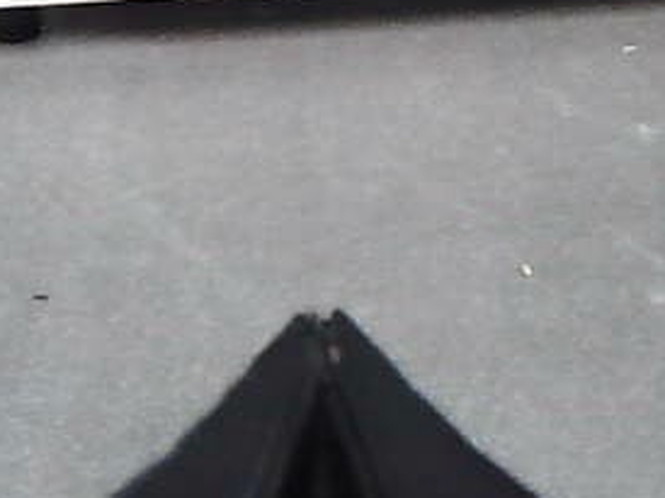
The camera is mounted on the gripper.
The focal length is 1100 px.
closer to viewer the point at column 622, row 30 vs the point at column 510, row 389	The point at column 510, row 389.
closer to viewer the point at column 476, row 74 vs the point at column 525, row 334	The point at column 525, row 334.
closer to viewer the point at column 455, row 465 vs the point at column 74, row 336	The point at column 455, row 465.
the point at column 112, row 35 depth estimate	407 millimeters.
